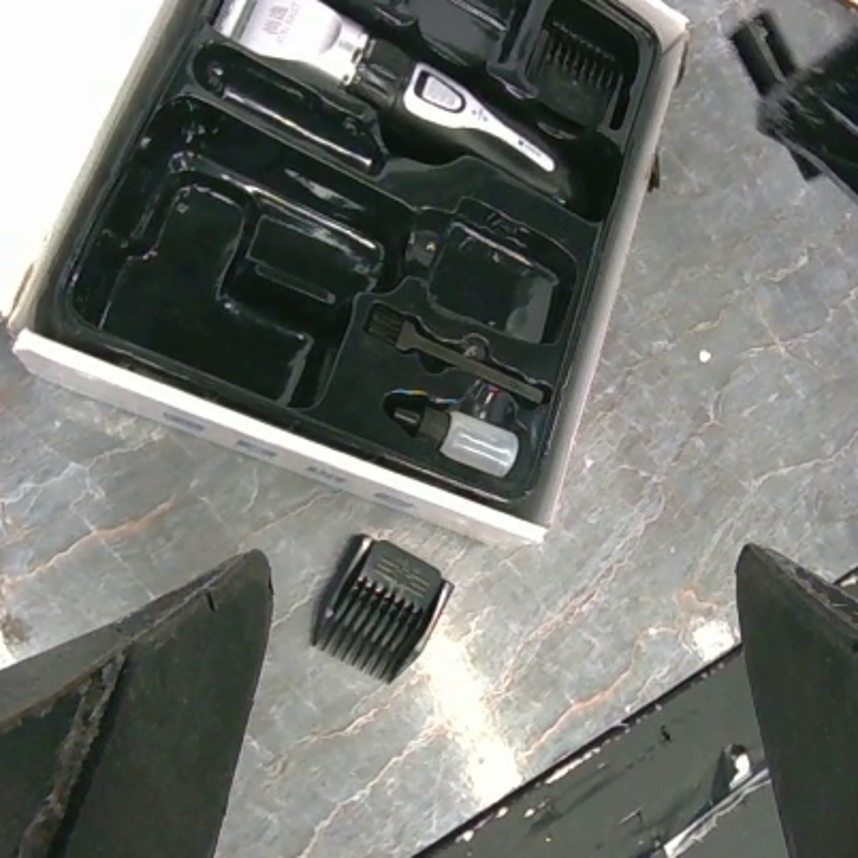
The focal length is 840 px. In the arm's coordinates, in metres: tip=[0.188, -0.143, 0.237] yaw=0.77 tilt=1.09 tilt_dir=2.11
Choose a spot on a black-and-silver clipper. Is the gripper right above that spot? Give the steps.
Black-and-silver clipper: at (376, 73)
Where the gripper would land: (292, 580)
Error right in the picture ≈ 0.019 m
Error up in the picture ≈ 0.210 m
Picture right, in the arm's axes = (cos(yaw), sin(yaw)) = (cos(0.77), sin(0.77)) = (0.718, 0.696)
Picture up, in the arm's axes = (-sin(yaw), cos(yaw)) = (-0.696, 0.718)
Move = error right × picture right + error up × picture up = 0.019 × (0.718, 0.696) + 0.210 × (-0.696, 0.718) = (-0.133, 0.164) m
New position = tip + move = (0.188, -0.143) + (-0.133, 0.164) = (0.055, 0.021) m
Distance to move = √((-0.133)² + 0.164²) = 0.211 m
Lined up (within 0.02 m)? 0.211 ≥ 0.02, so no
